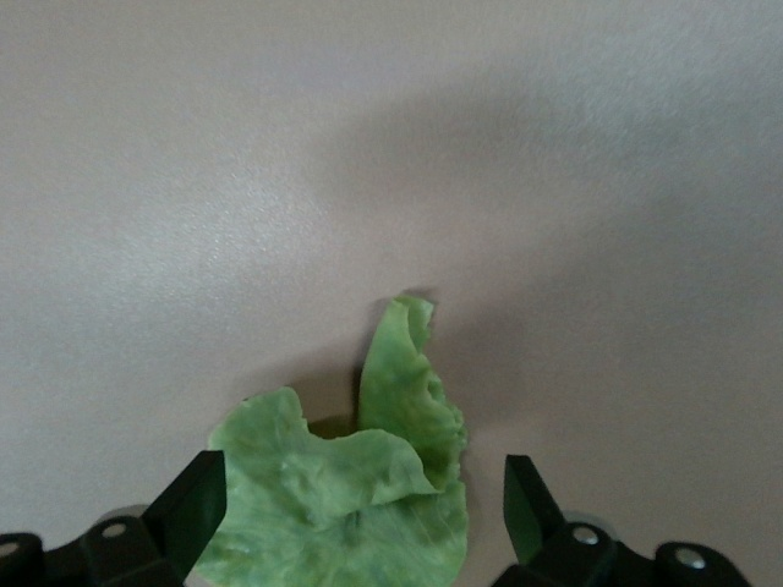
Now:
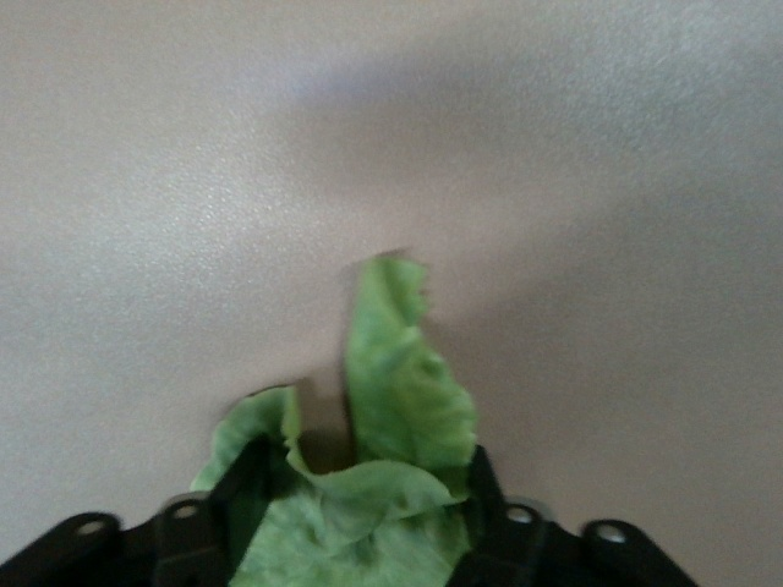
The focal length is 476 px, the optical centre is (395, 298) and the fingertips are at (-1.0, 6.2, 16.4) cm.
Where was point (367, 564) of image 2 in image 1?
[349, 545]
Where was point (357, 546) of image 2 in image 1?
[345, 524]
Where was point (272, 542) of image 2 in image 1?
[269, 524]
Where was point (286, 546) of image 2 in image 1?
[281, 528]
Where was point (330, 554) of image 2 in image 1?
[320, 530]
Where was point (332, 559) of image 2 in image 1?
[321, 535]
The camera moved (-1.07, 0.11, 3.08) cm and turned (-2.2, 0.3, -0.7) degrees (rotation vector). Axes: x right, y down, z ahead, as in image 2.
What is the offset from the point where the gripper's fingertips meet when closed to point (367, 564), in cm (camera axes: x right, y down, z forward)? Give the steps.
Match in image 1: (349, 545)
Lens distortion: small
Without the rotation = (349, 545) rotated by (2.2, -0.3, 0.7) degrees = (345, 522)
Disparity in y = 522 − 564 = -42 px
Pixels from centre = 522 − 298 = 224 px
Depth = (focal length × move down − pixels from centre × move ahead) / disparity = (476 × 0.11 − 224 × 3.08) / (-42) = (52.36 − 689.92) / (-42) = -637.56 / (-42) = 15.2 cm
Right of the camera = (x − centre x) × depth / focal length = (367 − 395) × 15.2 / 476 = -0.9 cm
Down from the camera = (y − centre y) × depth / focal length = (564 − 298) × 15.2 / 476 = 8.5 cm
Offset = (right, down, depth) − fingertips = (-0.9, 8.5, 15.2) − (-1.0, 6.2, 16.4) = (0.1, 2.3, -1.2) cm
Between the fingers? no
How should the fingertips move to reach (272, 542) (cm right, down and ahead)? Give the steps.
Match in image 1: (269, 524)
Lens distortion: small
Without the rotation = (269, 524) rotated by (2.2, -0.3, 0.7) degrees = (266, 501)
Disparity in y = 501 − 542 = -41 px
Pixels from centre = 501 − 298 = 203 px
Depth = (focal length × move down − pixels from centre × move ahead) / disparity = (476 × 0.11 − 203 × 3.08) / (-41) = (52.36 − 625.24) / (-41) = -572.88 / (-41) = 14.0 cm
Right of the camera = (x − centre x) × depth / focal length = (272 − 395) × 14.0 / 476 = -3.6 cm
Down from the camera = (y − centre y) × depth / focal length = (542 − 298) × 14.0 / 476 = 7.2 cm
Offset = (right, down, depth) − fingertips = (-3.6, 7.2, 14.0) − (-1.0, 6.2, 16.4) = (-2.6, 1.0, -2.4) cm
Between the fingers? maybe
